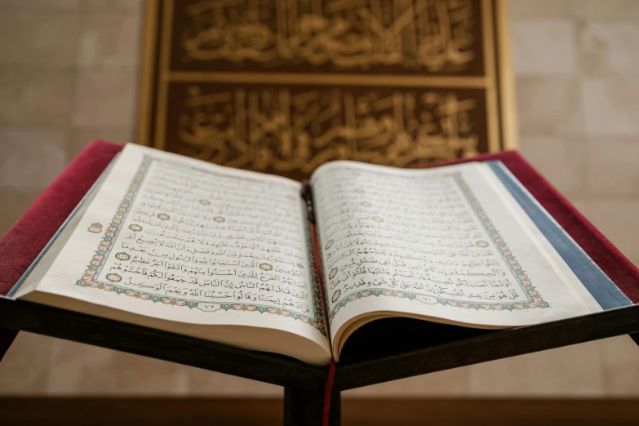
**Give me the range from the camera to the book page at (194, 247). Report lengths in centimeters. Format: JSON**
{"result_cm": 71.4}

